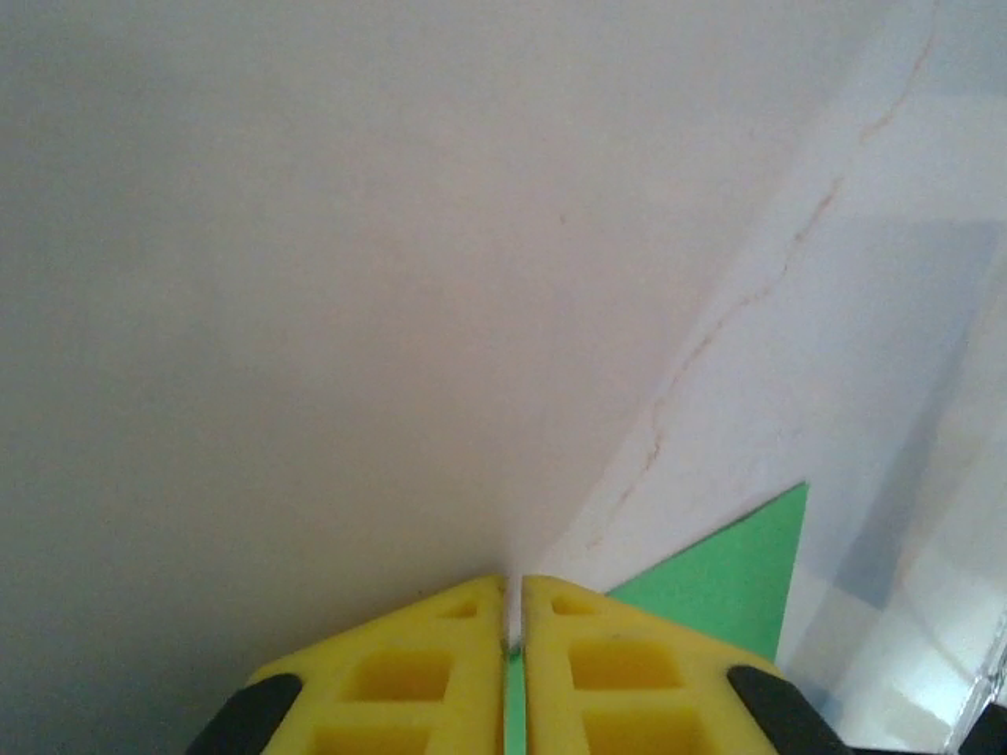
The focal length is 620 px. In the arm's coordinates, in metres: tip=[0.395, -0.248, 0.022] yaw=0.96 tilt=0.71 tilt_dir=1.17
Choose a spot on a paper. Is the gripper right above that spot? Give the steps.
Paper: pixel (729, 568)
Going straight down, the gripper lands at: (506, 600)
Offset right in the picture ≈ 0.063 m
Offset up in the picture ≈ -0.023 m (measured in the arm's xy plane; from this camera angle, the point appears above the landing spot)
Picture right, in the arm's axes = (cos(yaw), sin(yaw)) = (cos(0.96), sin(0.96)) = (0.574, 0.819)
Picture up, in the arm's axes = (-sin(yaw), cos(yaw)) = (-0.819, 0.574)
Move = offset right × picture right + offset up × picture up = 0.063 × (0.574, 0.819) + (-0.023) × (-0.819, 0.574) = (0.055, 0.038) m
Goal = tip + move = (0.395, -0.248) + (0.055, 0.038) = (0.450, -0.210) m
Length of the move = √(0.055² + 0.038²) = 0.067 m
Lined up (within 0.02 m)? 0.067 ≥ 0.02, so no
